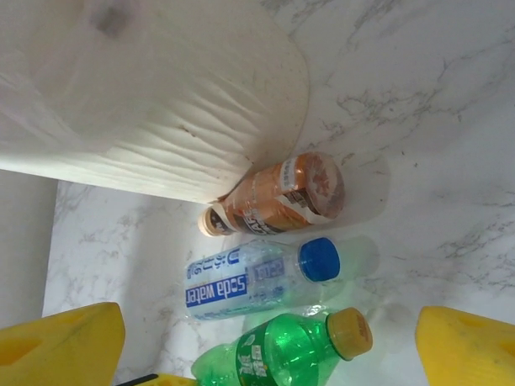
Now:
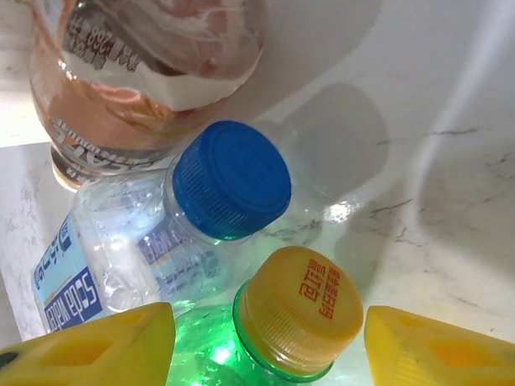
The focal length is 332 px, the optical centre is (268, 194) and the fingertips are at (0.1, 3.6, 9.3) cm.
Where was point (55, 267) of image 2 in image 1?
[216, 270]
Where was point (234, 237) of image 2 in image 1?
[316, 280]
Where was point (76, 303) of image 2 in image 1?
[226, 289]
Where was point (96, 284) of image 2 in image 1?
[247, 282]
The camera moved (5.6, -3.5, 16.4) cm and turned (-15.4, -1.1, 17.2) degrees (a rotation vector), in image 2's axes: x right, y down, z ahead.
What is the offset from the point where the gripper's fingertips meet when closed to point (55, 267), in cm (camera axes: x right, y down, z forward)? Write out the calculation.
Same point in image 1: (216, 270)
Lens distortion: small
Without the rotation = (216, 270) rotated by (15.4, 1.1, -17.2) degrees = (235, 191)
Parallax in x = 235 - 55 = 180 px
Pixels from centre = 235 - 268 = -33 px
Depth = (focal length * move right - pixels from centre * move ahead) / parallax = (332 * 5.6 - (-33) * 16.4) / 180 = (1859.2 - (-541.2)) / 180 = 2400.4 / 180 = 13.3 cm
Right of the camera = (x - centre x) * depth / focal length = (55 - 268) * 13.3 / 332 = -8.5 cm
Down from the camera = (y - centre y) * depth / focal length = (267 - 194) * 13.3 / 332 = 2.9 cm
Offset = (right, down, depth) - fingertips = (-8.5, 2.9, 13.3) - (0.1, 3.6, 9.3) = (-8.6, -0.7, 4.0) cm
Would closing now pinch that exact spot? no
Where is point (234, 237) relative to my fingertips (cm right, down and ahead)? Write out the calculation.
Same point in image 1: (316, 280)
Lens distortion: small
Without the rotation = (316, 280) rotated by (15.4, 1.1, -17.2) degrees = (331, 172)
Parallax in x = 331 - 234 = 97 px
Pixels from centre = 331 - 268 = 63 px
Depth = (focal length * move right - pixels from centre * move ahead) / parallax = (332 * 5.6 - 63 * 16.4) / 97 = (1859.2 - 1033.2) / 97 = 826 / 97 = 8.5 cm
Right of the camera = (x - centre x) * depth / focal length = (234 - 268) * 8.5 / 332 = -0.9 cm
Down from the camera = (y - centre y) * depth / focal length = (237 - 194) * 8.5 / 332 = 1.1 cm
Offset = (right, down, depth) - fingertips = (-0.9, 1.1, 8.5) - (0.1, 3.6, 9.3) = (-1.0, -2.5, -0.8) cm
Would closing now pinch that exact spot? no
